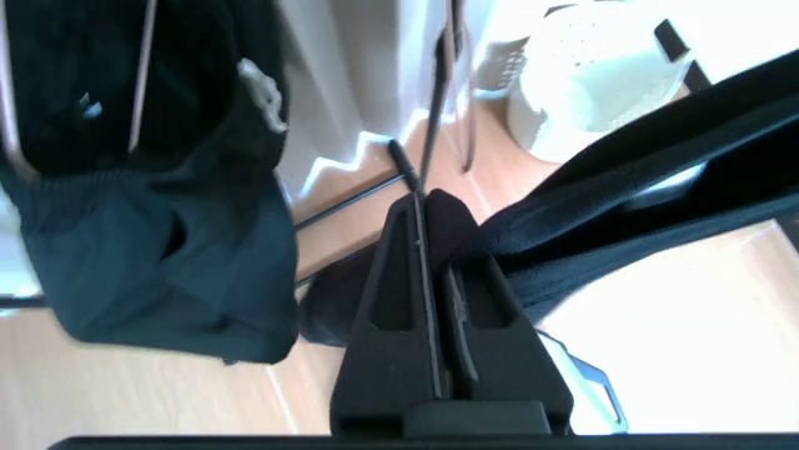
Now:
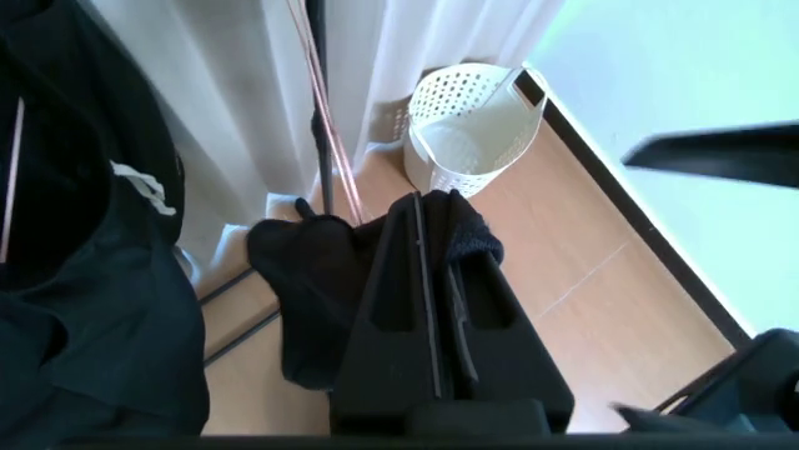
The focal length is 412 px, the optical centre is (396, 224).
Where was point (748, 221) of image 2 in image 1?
out of view
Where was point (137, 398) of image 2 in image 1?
[238, 308]
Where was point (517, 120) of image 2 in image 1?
[649, 75]
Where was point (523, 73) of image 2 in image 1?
[665, 22]
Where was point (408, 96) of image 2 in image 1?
[526, 38]
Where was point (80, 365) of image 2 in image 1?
[192, 266]
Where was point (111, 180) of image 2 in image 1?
[237, 78]
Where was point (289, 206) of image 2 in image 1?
[381, 147]
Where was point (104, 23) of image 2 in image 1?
out of view
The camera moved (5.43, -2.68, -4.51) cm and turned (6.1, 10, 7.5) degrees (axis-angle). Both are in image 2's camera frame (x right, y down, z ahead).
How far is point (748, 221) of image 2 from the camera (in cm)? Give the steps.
Same point in image 1: out of view, so can't triangulate
Depth by eye ≈ 121.8 cm
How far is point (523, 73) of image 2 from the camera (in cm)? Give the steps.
Same point in image 1: (665, 22)
Lens distortion: small
With the camera's turn undone = (665, 22) rotated by (-6.1, -10, -7.5) degrees = (541, 63)
Shift in x = 541 - 523 = 18 px
Pixels from centre = 541 - 396 = 145 px
Depth = (focal length × move right - pixels from centre × move ahead) / shift = (412 × 5.43 - 145 × (-4.51)) / 18 = (2237.16 - (-653.95)) / 18 = 2891.11 / 18 = 160.6 cm
